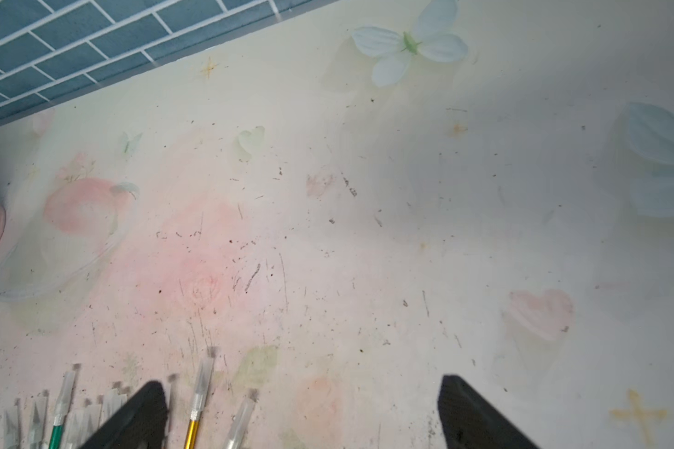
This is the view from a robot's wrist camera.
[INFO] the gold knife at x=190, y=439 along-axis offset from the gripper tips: 10.0 centimeters
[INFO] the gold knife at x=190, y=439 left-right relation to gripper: left
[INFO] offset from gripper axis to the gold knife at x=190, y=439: 9.4 centimeters left and 20.2 centimeters down
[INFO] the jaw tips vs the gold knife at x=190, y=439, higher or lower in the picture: higher
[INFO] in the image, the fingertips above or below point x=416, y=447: above
